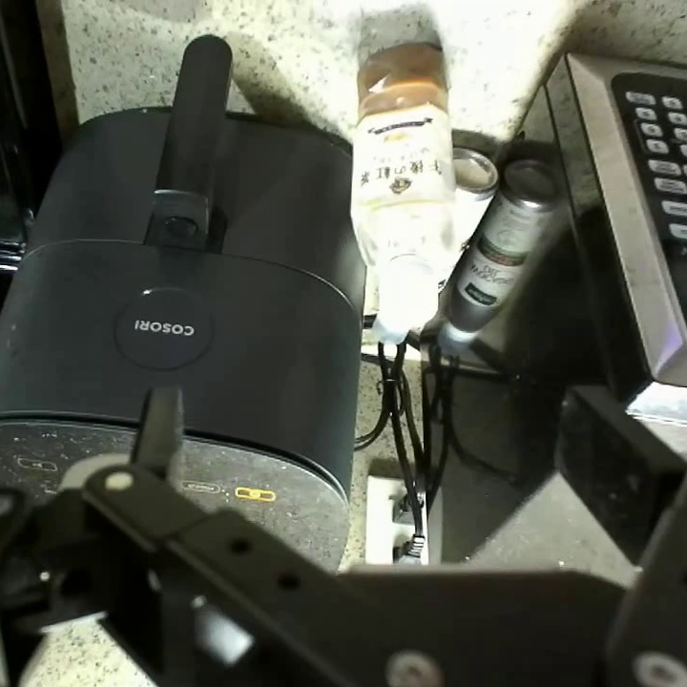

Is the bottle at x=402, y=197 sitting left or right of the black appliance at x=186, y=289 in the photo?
Right

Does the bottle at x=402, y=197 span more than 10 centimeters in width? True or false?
False

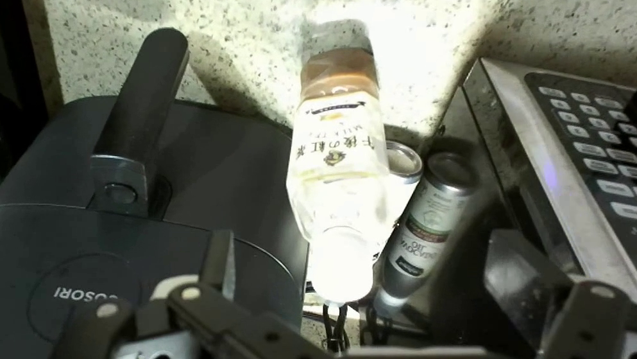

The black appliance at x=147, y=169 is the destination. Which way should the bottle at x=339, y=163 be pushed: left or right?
Left

